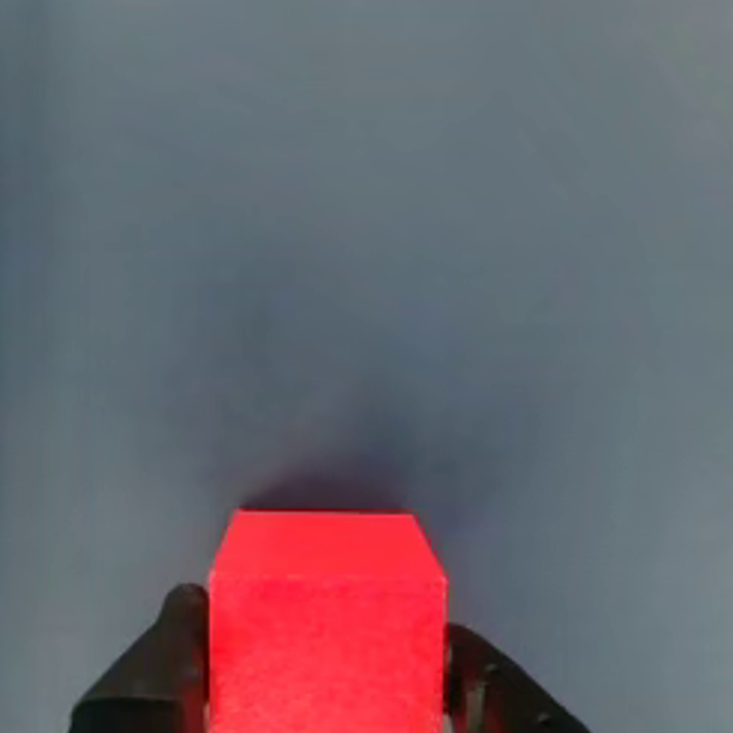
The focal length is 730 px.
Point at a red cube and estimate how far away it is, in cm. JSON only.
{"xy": [327, 599], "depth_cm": 11.6}
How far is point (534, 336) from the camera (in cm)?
15.9
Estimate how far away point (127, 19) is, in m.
0.16
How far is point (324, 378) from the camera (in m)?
0.16
